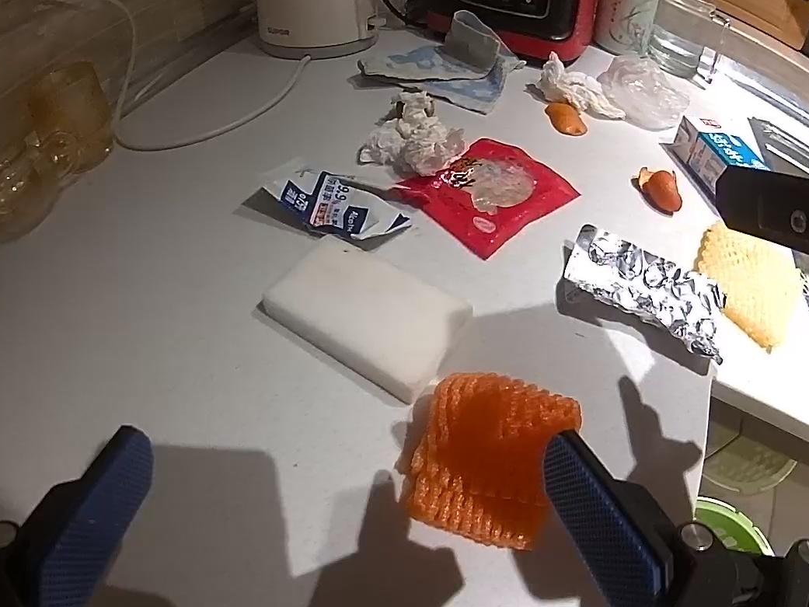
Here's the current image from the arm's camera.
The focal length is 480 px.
> In a y-up frame laid over the photo, is the y component of the offset vector from the white foam block at (369, 314) toward the red wrapper positive or negative?
Positive.
> Suppose the photo is turned upside down. Does the white foam block at (369, 314) end up nearer the top than the red wrapper?
Yes.
